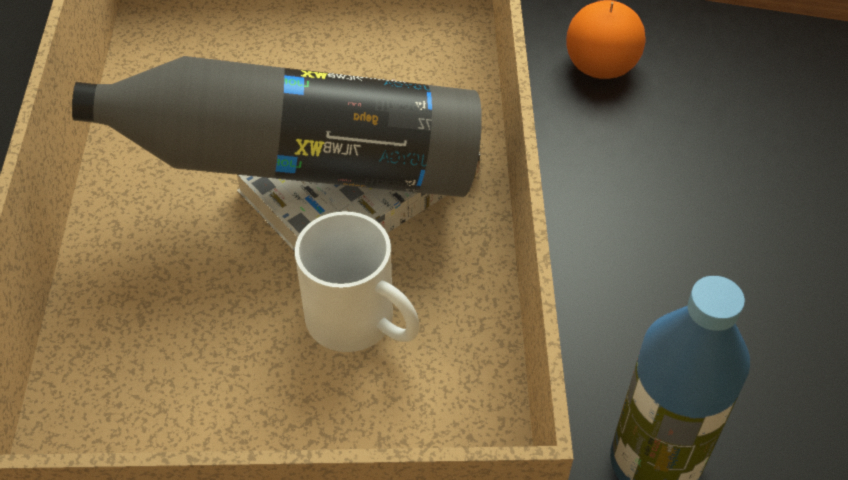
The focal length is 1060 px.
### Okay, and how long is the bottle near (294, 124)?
About 12.3 inches, I think.

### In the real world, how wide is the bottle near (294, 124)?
Around 3.3 inches, I'd say.

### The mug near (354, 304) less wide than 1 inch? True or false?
false

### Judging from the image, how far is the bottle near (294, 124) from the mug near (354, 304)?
Around 5.7 inches.

